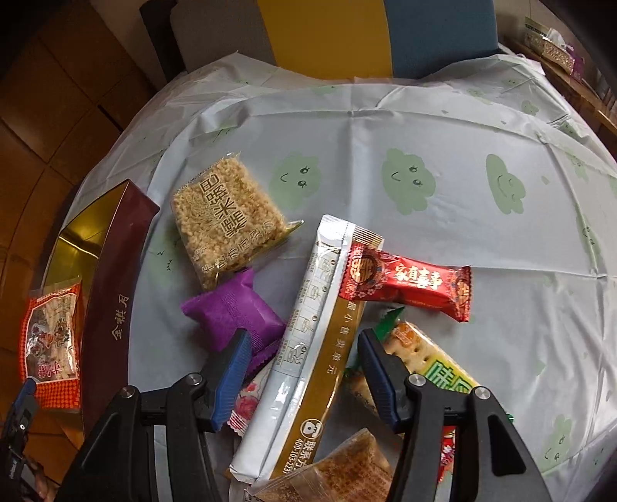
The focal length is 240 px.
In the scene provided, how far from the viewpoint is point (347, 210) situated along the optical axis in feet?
0.55

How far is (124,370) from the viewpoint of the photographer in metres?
0.15

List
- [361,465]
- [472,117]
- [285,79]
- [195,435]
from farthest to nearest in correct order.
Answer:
[285,79]
[472,117]
[361,465]
[195,435]

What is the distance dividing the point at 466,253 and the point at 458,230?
0.73 inches

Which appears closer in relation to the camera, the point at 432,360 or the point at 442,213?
the point at 432,360

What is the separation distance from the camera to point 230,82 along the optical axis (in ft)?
1.32

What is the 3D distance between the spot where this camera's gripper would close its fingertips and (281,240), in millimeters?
69

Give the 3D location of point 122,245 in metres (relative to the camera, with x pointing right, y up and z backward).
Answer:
(-0.164, 0.022, -0.168)

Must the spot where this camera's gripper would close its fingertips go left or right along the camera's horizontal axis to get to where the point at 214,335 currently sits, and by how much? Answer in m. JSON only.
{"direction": "left", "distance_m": 0.054}

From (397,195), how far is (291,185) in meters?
0.09

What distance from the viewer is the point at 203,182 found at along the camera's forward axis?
182 millimetres

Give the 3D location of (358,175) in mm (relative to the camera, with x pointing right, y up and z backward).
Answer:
(44, 75, -175)

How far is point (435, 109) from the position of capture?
0.602 feet

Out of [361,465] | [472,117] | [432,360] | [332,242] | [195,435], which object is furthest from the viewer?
[472,117]

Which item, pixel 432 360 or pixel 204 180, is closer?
pixel 432 360

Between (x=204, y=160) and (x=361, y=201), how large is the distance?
178 millimetres

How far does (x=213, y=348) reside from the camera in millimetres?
135

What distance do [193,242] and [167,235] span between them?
6.3cm

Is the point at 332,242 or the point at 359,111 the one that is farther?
the point at 359,111

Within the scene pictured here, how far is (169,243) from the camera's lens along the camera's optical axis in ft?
0.64

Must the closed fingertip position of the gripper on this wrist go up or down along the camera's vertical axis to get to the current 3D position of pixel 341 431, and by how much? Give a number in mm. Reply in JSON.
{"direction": "down", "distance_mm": 58}

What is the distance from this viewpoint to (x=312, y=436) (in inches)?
3.80

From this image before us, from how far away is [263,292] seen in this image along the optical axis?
0.16m

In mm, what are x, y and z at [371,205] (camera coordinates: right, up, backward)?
(50, 47, -164)

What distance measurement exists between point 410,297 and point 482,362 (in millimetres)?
67

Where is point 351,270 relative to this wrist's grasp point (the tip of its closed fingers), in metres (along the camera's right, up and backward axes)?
(0.026, 0.036, -0.003)

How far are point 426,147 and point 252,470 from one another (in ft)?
0.87
